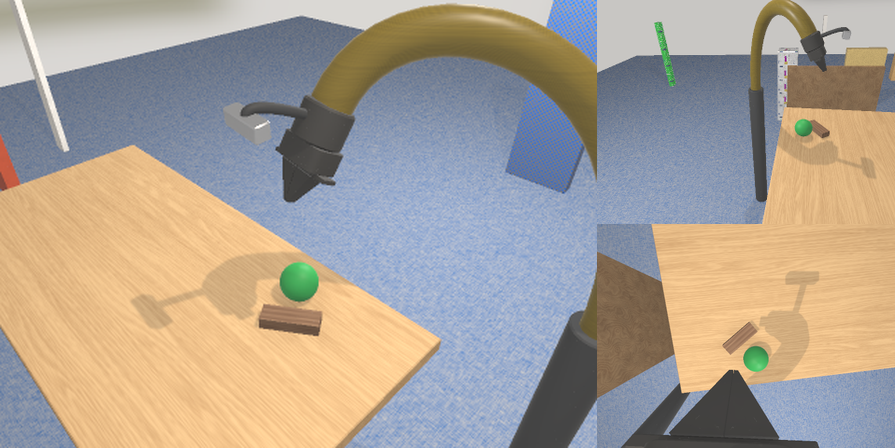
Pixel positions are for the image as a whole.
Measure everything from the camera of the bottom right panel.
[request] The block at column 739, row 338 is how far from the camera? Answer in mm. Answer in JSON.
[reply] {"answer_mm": 354}
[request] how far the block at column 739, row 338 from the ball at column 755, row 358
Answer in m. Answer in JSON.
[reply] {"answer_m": 0.075}
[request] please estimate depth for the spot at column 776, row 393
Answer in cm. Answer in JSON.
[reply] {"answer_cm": 139.9}
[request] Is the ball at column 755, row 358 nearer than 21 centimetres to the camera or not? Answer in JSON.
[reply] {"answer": false}
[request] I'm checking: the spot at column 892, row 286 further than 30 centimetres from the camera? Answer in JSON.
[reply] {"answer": true}
